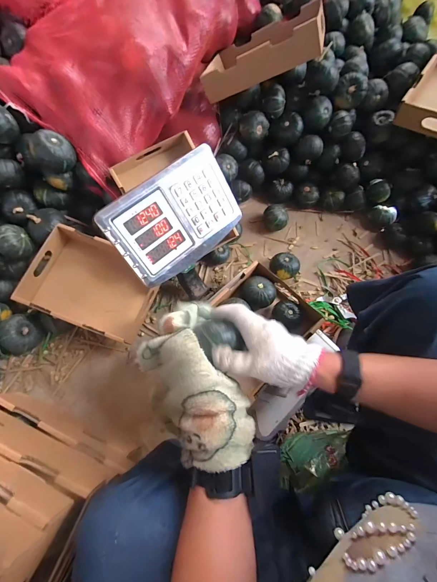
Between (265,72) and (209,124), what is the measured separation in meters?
0.200

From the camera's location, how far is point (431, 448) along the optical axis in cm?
37.7

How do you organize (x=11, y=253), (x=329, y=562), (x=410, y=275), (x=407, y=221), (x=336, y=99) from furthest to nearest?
(x=407, y=221) > (x=336, y=99) > (x=11, y=253) > (x=410, y=275) > (x=329, y=562)

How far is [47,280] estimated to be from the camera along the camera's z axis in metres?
0.699

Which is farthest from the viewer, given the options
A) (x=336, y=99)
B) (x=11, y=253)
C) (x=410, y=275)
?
(x=336, y=99)

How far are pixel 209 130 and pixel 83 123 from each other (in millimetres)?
339

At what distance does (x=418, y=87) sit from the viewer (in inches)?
29.49

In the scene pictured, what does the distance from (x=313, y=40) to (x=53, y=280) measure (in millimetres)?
826

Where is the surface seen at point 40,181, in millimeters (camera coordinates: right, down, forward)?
(-487, -301, 753)

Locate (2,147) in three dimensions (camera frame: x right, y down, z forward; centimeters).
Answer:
(-57.1, -38.0, 72.6)

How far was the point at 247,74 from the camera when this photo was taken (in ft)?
2.239

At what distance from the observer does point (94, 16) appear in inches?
28.25

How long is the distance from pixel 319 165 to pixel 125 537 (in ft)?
3.231

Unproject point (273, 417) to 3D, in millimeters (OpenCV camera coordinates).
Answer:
(124, 288, 622)

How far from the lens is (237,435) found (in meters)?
0.317

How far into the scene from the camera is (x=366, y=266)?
864mm

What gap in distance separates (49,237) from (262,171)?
0.636 m

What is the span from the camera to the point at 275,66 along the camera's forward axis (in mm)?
663

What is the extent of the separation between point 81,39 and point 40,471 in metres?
0.958

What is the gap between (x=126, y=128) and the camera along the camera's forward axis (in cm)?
70.5

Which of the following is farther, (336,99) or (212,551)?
(336,99)

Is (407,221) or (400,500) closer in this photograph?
(400,500)
